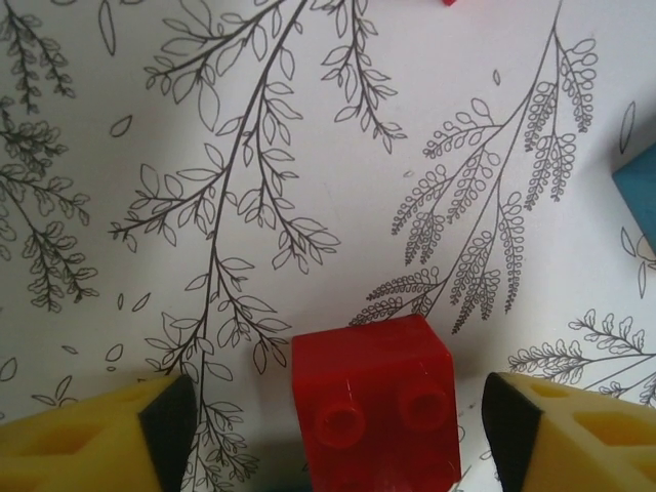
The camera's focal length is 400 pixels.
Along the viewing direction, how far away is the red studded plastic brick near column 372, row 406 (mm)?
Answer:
around 78 millimeters
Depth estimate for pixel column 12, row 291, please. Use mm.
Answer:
around 85 millimeters
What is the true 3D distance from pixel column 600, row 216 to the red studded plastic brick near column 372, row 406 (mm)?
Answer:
around 69 millimeters
